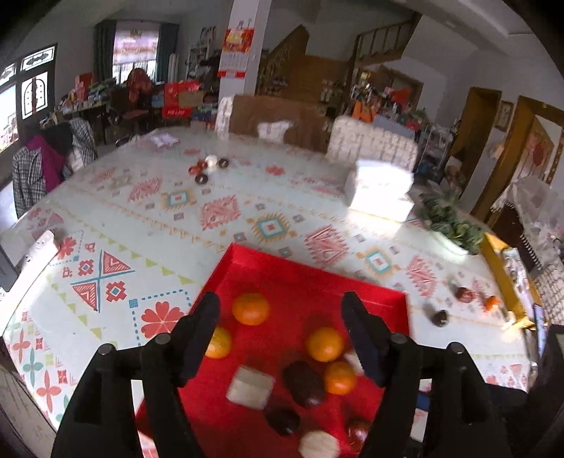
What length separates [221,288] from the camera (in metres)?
0.244

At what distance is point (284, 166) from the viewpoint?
53.4 cm

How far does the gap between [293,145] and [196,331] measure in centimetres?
88.2

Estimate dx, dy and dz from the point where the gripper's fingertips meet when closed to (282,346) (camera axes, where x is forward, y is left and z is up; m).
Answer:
(0.074, -0.001, -0.077)

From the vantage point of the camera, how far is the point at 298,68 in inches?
119.06

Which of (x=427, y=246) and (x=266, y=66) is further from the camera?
(x=266, y=66)

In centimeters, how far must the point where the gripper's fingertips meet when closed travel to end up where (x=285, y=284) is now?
13.6

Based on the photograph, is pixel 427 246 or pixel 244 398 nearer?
pixel 244 398

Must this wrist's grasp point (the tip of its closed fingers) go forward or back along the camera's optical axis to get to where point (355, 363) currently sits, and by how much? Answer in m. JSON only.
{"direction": "forward", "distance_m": 0.044}

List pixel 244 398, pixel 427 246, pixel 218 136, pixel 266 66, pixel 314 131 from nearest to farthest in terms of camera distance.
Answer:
pixel 244 398, pixel 427 246, pixel 218 136, pixel 314 131, pixel 266 66

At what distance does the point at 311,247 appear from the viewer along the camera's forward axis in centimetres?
32.8

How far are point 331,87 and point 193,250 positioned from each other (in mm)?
3751

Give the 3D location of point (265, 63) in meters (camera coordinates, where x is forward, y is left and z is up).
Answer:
(2.617, 0.247, 2.762)

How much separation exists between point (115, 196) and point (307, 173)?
0.451 metres

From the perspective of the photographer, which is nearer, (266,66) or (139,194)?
(139,194)

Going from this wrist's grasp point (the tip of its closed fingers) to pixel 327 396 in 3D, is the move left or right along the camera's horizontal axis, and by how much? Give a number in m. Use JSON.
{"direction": "right", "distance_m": 0.045}

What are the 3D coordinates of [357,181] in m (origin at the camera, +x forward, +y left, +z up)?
(0.405, -0.153, 0.111)

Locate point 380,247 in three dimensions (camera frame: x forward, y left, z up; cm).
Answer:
(35.4, -17.4, -1.8)

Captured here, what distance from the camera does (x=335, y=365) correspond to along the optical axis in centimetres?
17.3

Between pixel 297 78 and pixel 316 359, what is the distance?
13.422ft

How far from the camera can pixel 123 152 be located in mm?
505

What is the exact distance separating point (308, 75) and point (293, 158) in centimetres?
361.1

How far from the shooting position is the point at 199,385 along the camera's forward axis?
15.6 cm

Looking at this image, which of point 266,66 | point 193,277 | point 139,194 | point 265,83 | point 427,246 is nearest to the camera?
point 193,277

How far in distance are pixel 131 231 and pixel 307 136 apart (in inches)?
30.09

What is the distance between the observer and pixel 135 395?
5.12 inches

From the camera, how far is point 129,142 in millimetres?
563
